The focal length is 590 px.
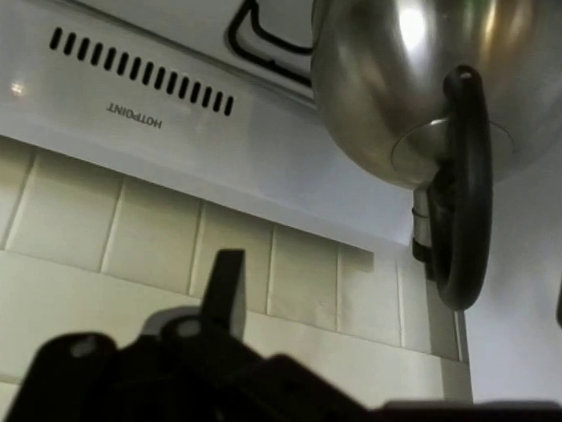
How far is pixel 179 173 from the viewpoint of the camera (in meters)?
0.49

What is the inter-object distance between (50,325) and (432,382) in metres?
0.39

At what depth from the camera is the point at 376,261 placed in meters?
0.67

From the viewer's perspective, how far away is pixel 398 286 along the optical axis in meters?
0.67

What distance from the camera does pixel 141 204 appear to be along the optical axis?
566 millimetres

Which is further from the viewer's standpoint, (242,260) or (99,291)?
(99,291)

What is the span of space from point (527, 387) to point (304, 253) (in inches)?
9.93

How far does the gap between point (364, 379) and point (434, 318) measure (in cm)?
13.6

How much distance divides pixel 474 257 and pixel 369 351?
325 mm

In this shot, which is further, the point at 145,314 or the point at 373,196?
the point at 373,196

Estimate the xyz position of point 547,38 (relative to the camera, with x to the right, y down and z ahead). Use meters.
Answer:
(0.157, -0.101, 0.345)

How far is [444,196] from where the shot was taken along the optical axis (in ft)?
1.20

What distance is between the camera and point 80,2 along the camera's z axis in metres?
0.48

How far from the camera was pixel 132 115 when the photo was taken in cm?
48.3

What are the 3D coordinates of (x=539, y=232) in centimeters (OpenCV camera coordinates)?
(25.5, 2.1, 57.7)

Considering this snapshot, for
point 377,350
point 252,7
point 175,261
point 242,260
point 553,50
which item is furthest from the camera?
point 377,350

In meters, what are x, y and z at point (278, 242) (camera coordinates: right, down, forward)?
(-0.002, 0.034, 0.621)

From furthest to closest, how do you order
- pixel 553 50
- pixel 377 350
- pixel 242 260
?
pixel 377 350 → pixel 553 50 → pixel 242 260

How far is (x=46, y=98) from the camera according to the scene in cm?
45.7

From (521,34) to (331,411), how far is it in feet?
1.03

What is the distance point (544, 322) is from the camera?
1.806 ft

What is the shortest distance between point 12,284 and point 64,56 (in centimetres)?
18.6

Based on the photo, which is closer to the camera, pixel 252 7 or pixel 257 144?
pixel 252 7
